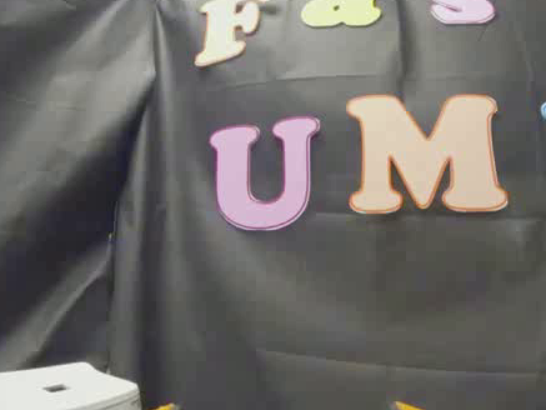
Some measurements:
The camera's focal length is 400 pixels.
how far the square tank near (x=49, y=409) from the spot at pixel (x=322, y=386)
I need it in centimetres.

Straight line: 53.7 centimetres.

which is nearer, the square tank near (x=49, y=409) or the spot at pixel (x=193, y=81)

The square tank near (x=49, y=409) is the nearer one.

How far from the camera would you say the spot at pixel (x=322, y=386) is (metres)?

Estimated at 0.746 metres.

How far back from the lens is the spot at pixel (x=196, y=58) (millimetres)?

About 1121 millimetres.

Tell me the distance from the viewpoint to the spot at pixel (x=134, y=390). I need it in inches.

25.4 inches.

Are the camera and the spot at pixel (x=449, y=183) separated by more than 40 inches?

no

